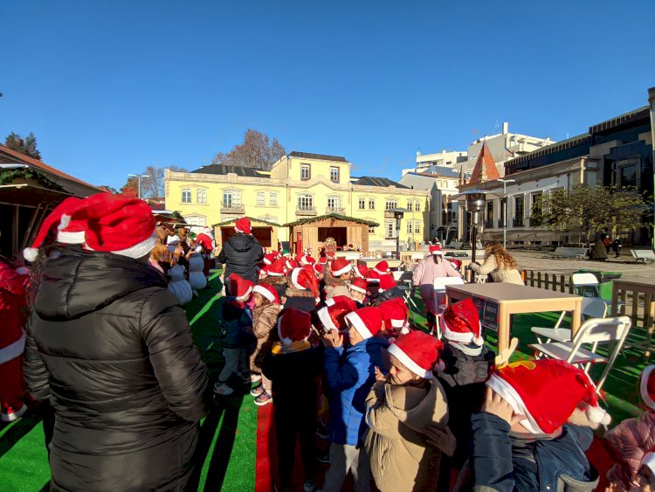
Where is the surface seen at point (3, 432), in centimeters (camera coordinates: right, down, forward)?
(-308, 177, 317)

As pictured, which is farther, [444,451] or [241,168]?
[241,168]

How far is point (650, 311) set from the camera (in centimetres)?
496

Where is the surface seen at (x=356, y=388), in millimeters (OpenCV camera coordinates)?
(207, 1006, 2354)

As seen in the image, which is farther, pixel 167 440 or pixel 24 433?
pixel 24 433

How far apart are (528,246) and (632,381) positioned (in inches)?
1332

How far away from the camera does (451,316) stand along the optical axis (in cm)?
278

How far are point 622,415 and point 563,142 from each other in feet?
132

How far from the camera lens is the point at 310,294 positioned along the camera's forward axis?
19.0ft

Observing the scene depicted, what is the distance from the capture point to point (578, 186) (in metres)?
29.4

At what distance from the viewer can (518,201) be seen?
36781mm

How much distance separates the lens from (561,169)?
31.9 meters

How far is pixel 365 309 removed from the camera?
2641 mm

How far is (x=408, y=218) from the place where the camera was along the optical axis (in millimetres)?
44250

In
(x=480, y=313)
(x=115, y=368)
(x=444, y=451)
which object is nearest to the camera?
(x=115, y=368)

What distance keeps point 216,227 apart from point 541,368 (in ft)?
83.4

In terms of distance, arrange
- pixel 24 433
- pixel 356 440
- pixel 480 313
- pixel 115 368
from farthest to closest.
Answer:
pixel 480 313 > pixel 24 433 > pixel 356 440 > pixel 115 368

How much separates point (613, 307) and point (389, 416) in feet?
19.1

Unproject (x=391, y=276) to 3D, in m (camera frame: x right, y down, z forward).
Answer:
(1.10, 0.52, 5.71)

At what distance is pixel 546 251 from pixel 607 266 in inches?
555

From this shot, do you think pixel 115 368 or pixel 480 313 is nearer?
pixel 115 368

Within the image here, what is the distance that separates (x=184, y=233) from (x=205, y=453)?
30.4 ft

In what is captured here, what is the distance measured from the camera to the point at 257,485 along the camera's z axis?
2570 millimetres
